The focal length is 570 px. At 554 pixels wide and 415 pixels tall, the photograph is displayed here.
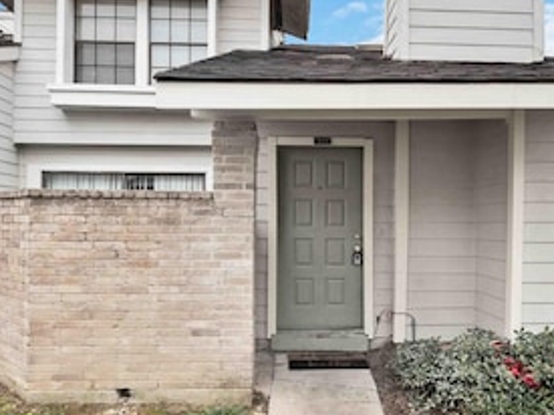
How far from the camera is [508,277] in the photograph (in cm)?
562

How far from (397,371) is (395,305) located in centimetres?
96

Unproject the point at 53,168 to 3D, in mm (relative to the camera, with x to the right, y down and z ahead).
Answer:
(-3243, -627, 8750)

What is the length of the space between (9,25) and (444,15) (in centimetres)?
1097

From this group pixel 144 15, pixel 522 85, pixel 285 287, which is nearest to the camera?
pixel 522 85

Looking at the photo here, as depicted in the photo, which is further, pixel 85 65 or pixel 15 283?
pixel 85 65

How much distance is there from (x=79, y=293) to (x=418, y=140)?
12.2 ft

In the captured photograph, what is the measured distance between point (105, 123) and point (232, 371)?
4686 millimetres

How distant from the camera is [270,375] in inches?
232

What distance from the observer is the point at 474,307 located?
6.46 meters

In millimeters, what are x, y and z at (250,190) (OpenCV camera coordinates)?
(-211, -172, 5092)

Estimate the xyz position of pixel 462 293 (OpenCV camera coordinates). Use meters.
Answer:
(2.11, 0.94, 6.47)

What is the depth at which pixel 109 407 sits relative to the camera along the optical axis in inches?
206

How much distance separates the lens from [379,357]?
634 cm

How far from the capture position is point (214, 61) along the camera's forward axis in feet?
19.3

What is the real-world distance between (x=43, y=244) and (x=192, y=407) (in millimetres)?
1887

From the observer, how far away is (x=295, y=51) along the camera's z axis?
27.0ft

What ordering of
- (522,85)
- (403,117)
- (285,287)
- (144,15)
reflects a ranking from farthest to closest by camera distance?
(144,15) → (285,287) → (403,117) → (522,85)

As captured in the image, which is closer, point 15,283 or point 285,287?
point 15,283

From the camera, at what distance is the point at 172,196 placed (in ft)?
16.8

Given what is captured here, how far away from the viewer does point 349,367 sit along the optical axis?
6173mm

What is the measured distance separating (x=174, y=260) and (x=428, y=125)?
3.12m
